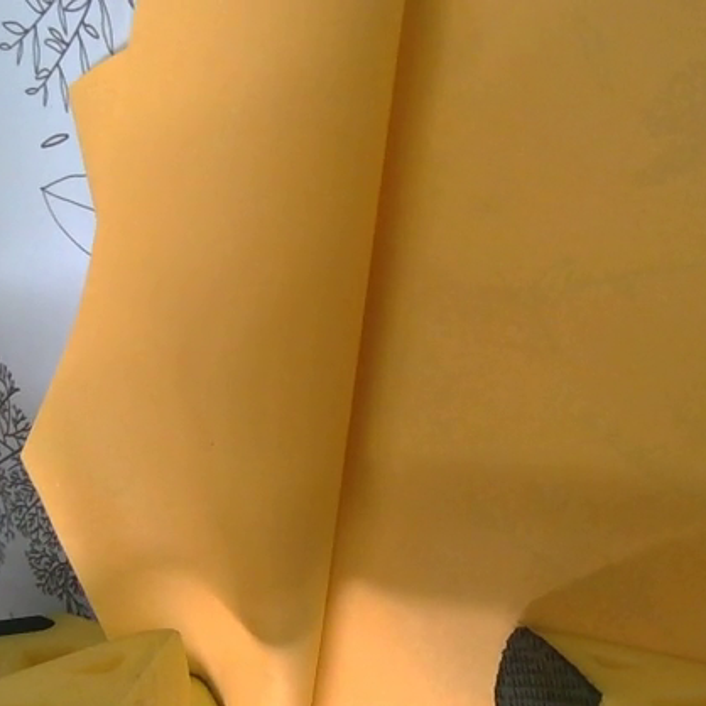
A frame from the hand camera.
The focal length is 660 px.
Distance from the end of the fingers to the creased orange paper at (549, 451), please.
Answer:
0.039 m
